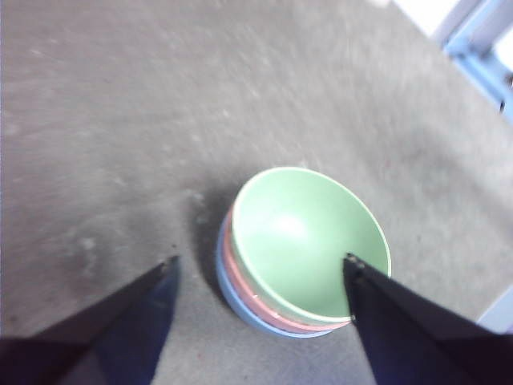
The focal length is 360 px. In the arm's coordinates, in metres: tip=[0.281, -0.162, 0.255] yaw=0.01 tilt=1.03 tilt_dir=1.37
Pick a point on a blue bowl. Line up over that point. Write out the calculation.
Blue bowl: at (234, 301)
Going straight down, the gripper lands at: (169, 383)
Offset right in the picture ≈ 0.039 m
Offset up in the picture ≈ 0.056 m
Picture right, in the arm's axes = (cos(yaw), sin(yaw)) = (cos(0.01), sin(0.01)) = (1.000, 0.010)
Picture up, in the arm's axes = (-sin(yaw), cos(yaw)) = (-0.010, 1.000)
Move = offset right · picture right + offset up · picture up = 0.039 · (1.000, 0.010) + 0.056 · (-0.010, 1.000) = (0.038, 0.056) m
Target = tip + move = (0.281, -0.162) + (0.038, 0.056) = (0.319, -0.106) m
Length of the move = √(0.038² + 0.056²) = 0.068 m
Lined up to begin with (within 0.02 m)? 0.068 ≥ 0.02, so no
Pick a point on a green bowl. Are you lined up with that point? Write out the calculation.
Green bowl: at (298, 220)
Going straight down, the gripper lands at: (169, 383)
Offset right in the picture ≈ 0.112 m
Offset up in the picture ≈ 0.160 m
Picture right, in the arm's axes = (cos(yaw), sin(yaw)) = (cos(0.01), sin(0.01)) = (1.000, 0.010)
Picture up, in the arm's axes = (-sin(yaw), cos(yaw)) = (-0.010, 1.000)
Move = offset right · picture right + offset up · picture up = 0.112 · (1.000, 0.010) + 0.160 · (-0.010, 1.000) = (0.110, 0.161) m
Target = tip + move = (0.281, -0.162) + (0.110, 0.161) = (0.391, -0.001) m
Length of the move = √(0.110² + 0.161²) = 0.195 m
Lined up (within 0.02 m)? 0.195 ≥ 0.02, so no
